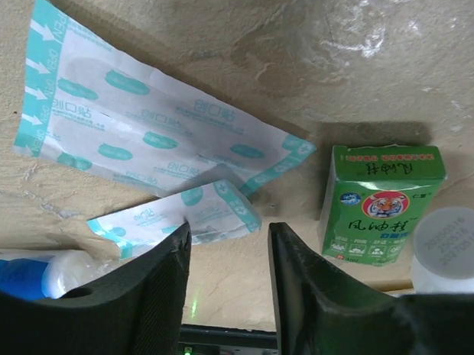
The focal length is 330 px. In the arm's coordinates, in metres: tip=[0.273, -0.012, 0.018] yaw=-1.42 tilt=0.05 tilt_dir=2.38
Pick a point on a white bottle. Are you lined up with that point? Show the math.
White bottle: pixel (35, 275)
Spot straight below the gripper: (236, 230)
Error right in the image ≈ -0.107 m
Error up in the image ≈ -0.038 m
Image right, in the arm's axes = (cos(yaw), sin(yaw)) = (cos(-1.42), sin(-1.42)) = (0.150, -0.989)
Image up, in the arm's axes = (-sin(yaw), cos(yaw)) = (0.989, 0.150)
Move = error right × image right + error up × image up = -0.107 × (0.150, -0.989) + (-0.038) × (0.989, 0.150) = (-0.054, 0.100) m
New position = tip + move = (0.273, -0.012) + (-0.054, 0.100) = (0.219, 0.088) m
Length of the move = √((-0.054)² + 0.100²) = 0.114 m
Lined up (within 0.02 m)? 0.114 ≥ 0.02, so no
